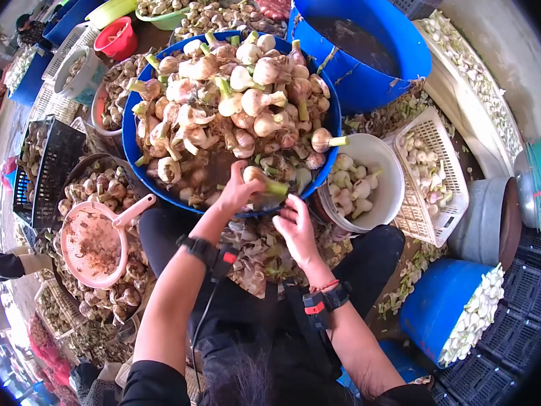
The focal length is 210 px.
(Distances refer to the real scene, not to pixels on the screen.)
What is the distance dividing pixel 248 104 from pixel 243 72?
7.8cm

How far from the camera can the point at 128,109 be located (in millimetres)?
453

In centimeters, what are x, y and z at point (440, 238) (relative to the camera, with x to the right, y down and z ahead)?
(79.1, 17.2, 71.2)

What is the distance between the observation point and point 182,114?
374 mm

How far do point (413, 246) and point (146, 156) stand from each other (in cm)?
134.4

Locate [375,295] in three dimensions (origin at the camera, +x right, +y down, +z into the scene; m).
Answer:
(0.271, 0.239, 0.446)

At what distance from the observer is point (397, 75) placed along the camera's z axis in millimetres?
745

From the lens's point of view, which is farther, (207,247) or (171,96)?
(171,96)

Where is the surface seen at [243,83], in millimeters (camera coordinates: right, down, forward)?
(-56, -253, 385)

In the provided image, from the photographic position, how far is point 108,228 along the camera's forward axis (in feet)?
1.498

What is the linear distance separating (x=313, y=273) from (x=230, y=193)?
0.213m

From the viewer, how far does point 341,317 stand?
311mm

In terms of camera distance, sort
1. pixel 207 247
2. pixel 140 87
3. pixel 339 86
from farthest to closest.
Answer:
pixel 339 86, pixel 140 87, pixel 207 247

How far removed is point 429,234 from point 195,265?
0.903m

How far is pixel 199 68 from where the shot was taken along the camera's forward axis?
13.70 inches

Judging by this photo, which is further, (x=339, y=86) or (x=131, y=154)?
(x=339, y=86)

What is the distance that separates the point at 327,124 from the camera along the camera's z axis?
21.50 inches

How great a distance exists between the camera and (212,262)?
345mm

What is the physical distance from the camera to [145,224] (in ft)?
1.351

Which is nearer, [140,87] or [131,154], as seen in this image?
[140,87]

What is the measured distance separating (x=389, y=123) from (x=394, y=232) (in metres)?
0.632

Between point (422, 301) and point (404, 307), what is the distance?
0.135m

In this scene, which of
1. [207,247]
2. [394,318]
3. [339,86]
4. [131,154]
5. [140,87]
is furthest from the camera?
[394,318]
